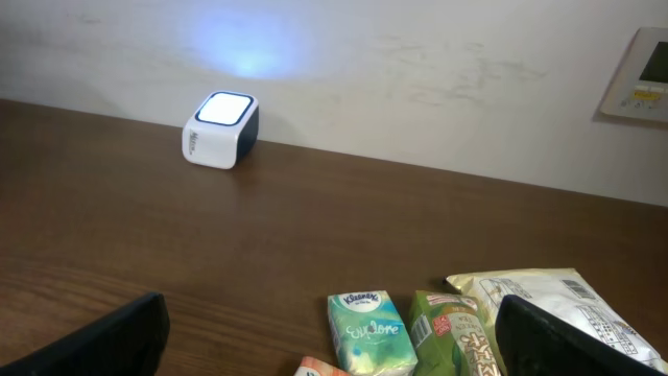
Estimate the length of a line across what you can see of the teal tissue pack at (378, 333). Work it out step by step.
True size ≈ 5.8 cm
Endpoints: (333, 341), (405, 329)
Size in pixels = sqrt((405 - 333)^2 + (341 - 329)^2) = 73 px
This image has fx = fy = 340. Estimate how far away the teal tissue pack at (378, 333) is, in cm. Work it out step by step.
Depth = focal length * true size / size in pixels = 340 * 5.8 / 73 = 27.0 cm
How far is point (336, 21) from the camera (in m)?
0.537
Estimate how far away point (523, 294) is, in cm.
28.9
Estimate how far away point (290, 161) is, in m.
0.583
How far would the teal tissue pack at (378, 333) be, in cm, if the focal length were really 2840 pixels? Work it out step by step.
Depth = focal length * true size / size in pixels = 2840 * 5.8 / 73 = 225.6 cm
